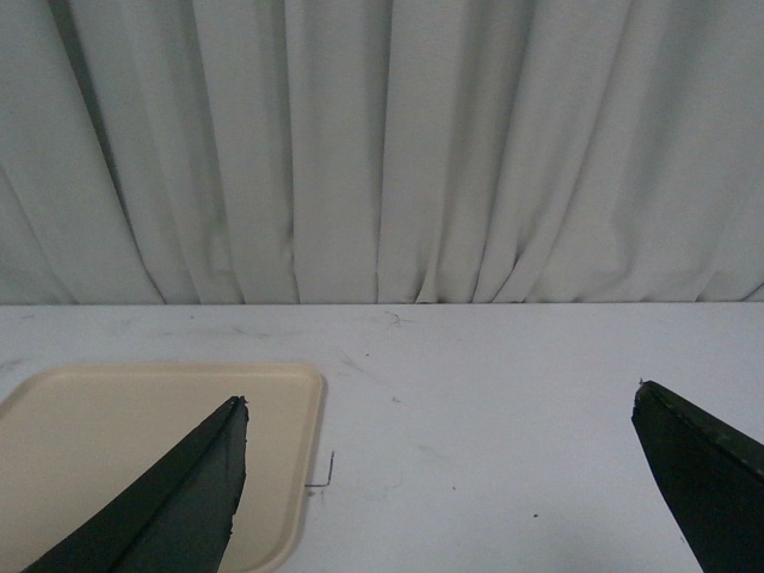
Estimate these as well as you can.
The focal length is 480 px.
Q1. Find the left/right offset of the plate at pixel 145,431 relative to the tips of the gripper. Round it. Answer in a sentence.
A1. The lateral move that lines the hand up with the plate at pixel 145,431 is 9 in to the left.

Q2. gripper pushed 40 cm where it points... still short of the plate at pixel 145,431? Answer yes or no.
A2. No.

